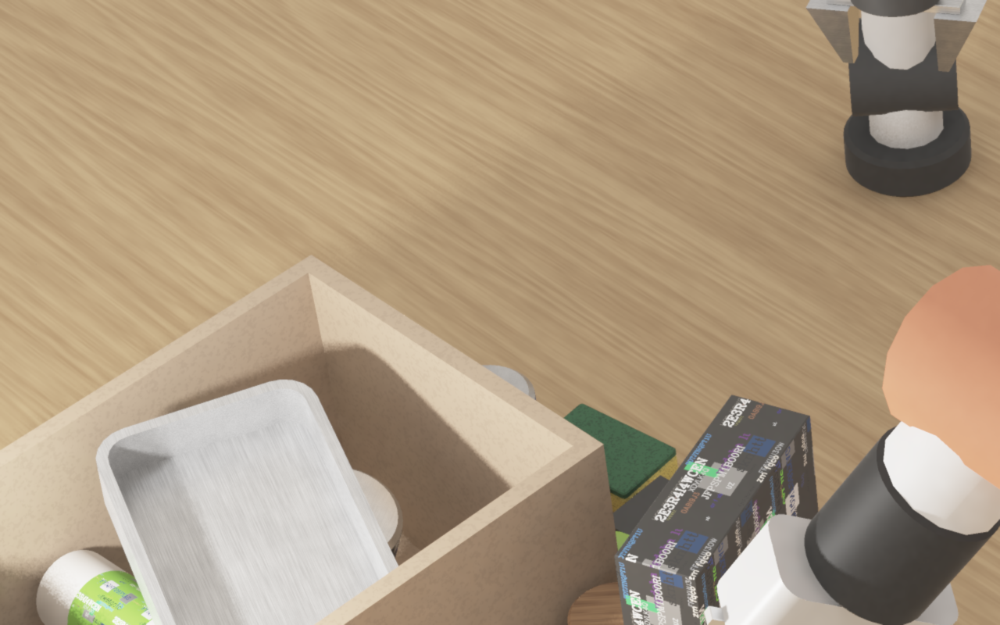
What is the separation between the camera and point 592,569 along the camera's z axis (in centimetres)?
231.3

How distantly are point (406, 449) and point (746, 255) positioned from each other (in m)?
0.407

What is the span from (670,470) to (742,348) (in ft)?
0.507

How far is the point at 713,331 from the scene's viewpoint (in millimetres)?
2679

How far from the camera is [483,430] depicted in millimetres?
2353

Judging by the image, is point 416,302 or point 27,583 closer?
point 27,583

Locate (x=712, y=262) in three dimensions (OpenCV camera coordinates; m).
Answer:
(0.164, -0.038, 2.743)

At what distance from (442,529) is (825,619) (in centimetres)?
72.7

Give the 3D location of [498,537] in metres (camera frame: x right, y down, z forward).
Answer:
(-0.001, 0.142, 2.232)

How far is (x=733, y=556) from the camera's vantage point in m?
2.184

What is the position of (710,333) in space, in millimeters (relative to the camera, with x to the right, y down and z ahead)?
(159, 16, 2678)

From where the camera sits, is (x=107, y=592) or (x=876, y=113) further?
(x=876, y=113)

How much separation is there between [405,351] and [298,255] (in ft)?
1.461

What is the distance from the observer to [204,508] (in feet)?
7.669

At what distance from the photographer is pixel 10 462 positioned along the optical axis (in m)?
2.323

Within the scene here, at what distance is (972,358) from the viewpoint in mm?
1678

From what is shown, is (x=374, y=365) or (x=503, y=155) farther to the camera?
(x=503, y=155)

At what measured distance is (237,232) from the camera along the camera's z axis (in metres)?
2.846

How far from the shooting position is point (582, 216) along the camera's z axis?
2.808m

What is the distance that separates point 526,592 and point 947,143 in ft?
2.196

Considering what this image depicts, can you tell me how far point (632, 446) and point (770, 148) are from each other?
0.394 metres
